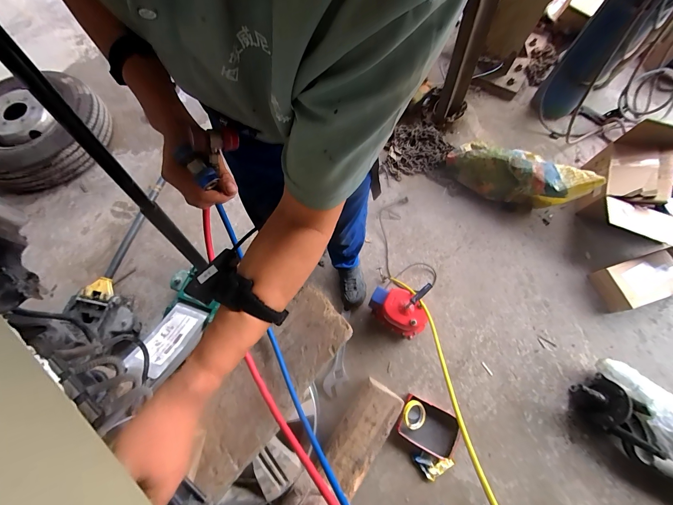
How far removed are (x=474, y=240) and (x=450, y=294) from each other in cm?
27.1

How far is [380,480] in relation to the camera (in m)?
1.01

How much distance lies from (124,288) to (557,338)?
5.995 feet

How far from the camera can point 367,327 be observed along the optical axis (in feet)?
3.94

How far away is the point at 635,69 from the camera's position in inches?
49.93

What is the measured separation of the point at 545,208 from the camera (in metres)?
1.30

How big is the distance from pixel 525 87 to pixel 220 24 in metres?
1.79

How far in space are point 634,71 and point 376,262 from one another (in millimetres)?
1398

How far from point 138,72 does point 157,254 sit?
43.54 inches

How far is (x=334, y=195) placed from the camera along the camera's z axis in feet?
0.93

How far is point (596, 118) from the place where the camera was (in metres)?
1.38

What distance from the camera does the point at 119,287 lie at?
122.8 centimetres

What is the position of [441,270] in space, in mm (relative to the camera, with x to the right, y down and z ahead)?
(460, 78, 1255)

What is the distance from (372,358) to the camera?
1.16m

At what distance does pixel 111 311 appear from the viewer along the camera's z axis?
3.658ft

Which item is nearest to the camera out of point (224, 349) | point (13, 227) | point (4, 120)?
point (224, 349)

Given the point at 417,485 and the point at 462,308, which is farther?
the point at 462,308

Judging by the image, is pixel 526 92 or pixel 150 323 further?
pixel 526 92

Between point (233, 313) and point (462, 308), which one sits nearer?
point (233, 313)

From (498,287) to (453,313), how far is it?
0.26 meters

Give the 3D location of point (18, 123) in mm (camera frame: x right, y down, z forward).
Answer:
(-1453, -588, 1312)

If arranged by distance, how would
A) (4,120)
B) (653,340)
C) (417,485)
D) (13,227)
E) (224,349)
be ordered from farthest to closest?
(4,120), (653,340), (417,485), (13,227), (224,349)

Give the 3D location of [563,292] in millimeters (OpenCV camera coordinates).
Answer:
(987, 173, 1251)
